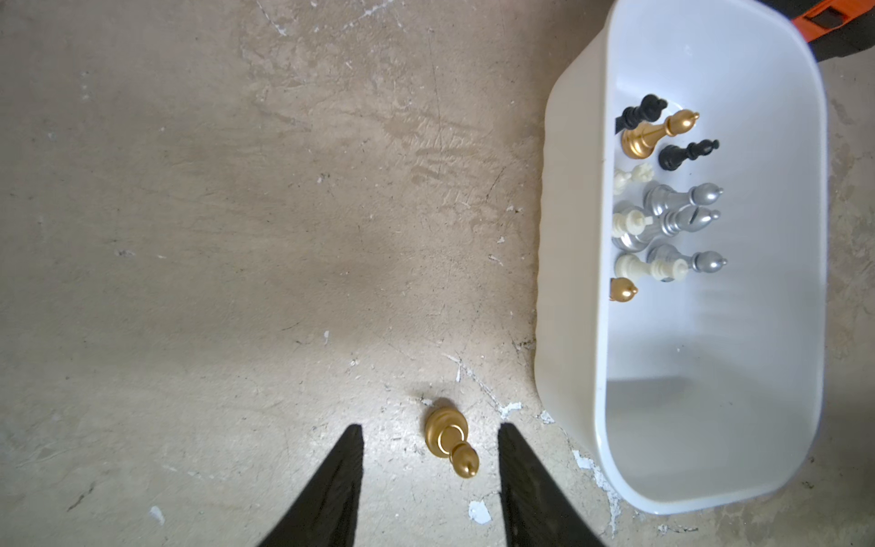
Query: If you slide a card upward over the picture from the bottom, which of the silver pawn at pixel (663,200) or the gold pawn at pixel (445,424) disappears later?
Result: The silver pawn
Query: If the silver pawn at pixel (663,200) had to be moved to sit on the centre marker, should it go left or right?
Result: Left
Query: Which side of the silver pawn at pixel (663,200) would I tap, right or left as seen in the image, to move it farther from the gold pawn at pixel (445,424)?
Result: Left
